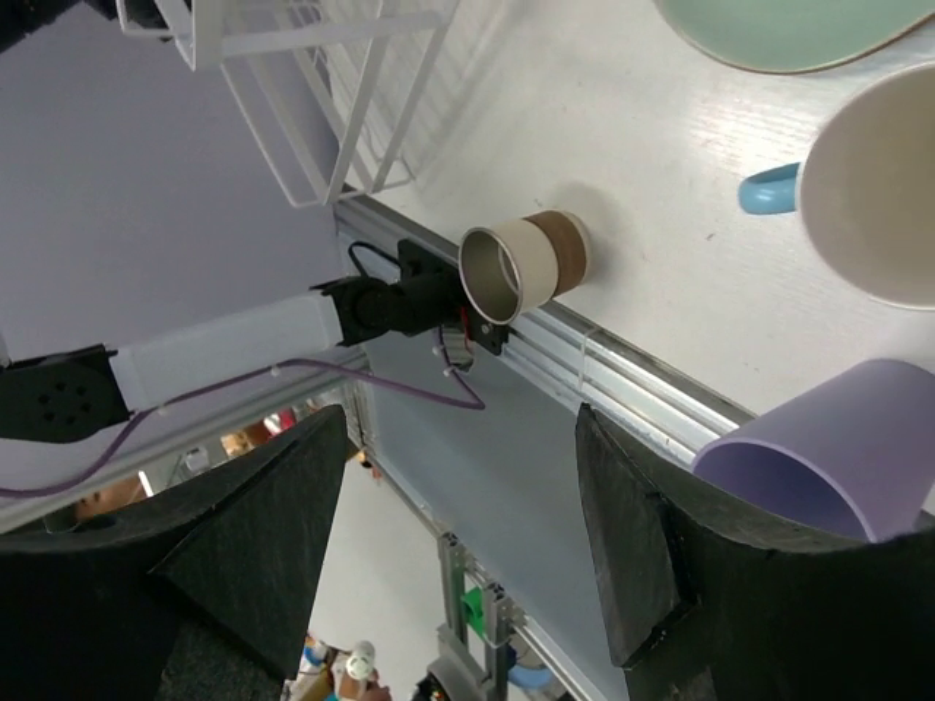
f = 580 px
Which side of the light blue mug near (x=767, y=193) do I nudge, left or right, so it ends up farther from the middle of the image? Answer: Left.
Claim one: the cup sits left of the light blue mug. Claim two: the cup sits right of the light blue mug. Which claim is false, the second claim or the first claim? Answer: The second claim.
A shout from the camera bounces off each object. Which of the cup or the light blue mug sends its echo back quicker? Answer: The light blue mug.
